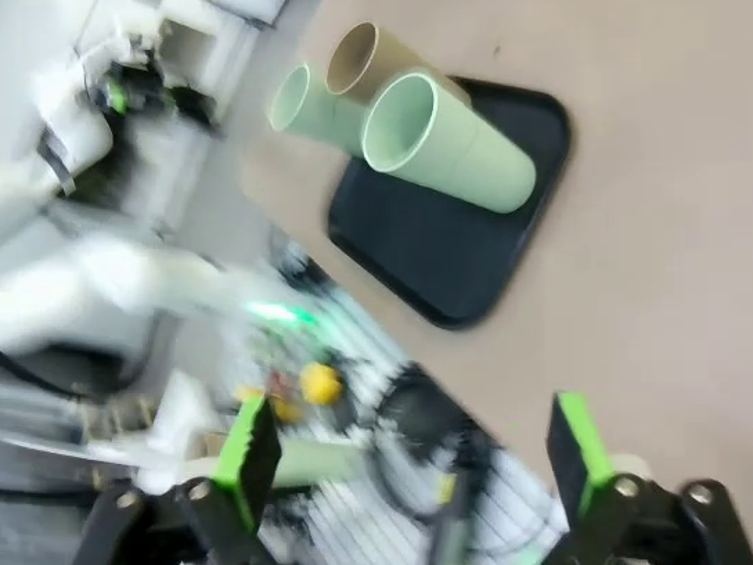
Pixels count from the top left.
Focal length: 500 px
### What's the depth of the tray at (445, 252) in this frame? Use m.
It's 0.544 m away.

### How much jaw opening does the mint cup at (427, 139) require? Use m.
Looks like 0.076 m.

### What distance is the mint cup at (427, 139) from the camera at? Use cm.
Around 36.9 cm.

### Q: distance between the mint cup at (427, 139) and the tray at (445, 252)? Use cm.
19.5 cm or so.

